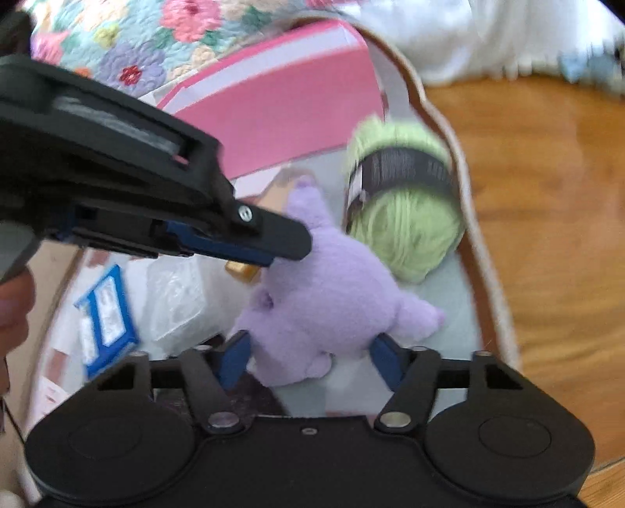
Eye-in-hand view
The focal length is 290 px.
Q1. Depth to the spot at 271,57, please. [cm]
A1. 35.9cm

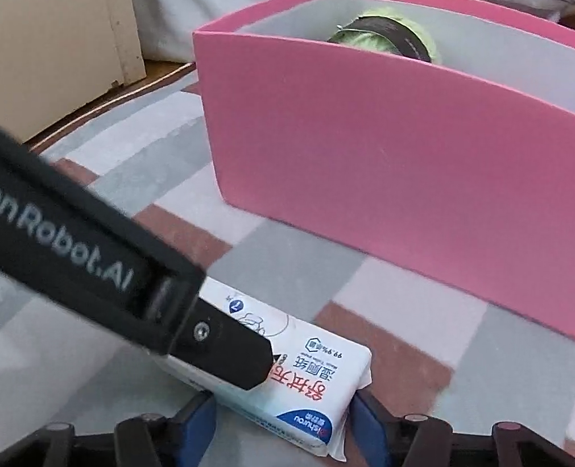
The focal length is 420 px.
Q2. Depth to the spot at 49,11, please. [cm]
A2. 30.9cm

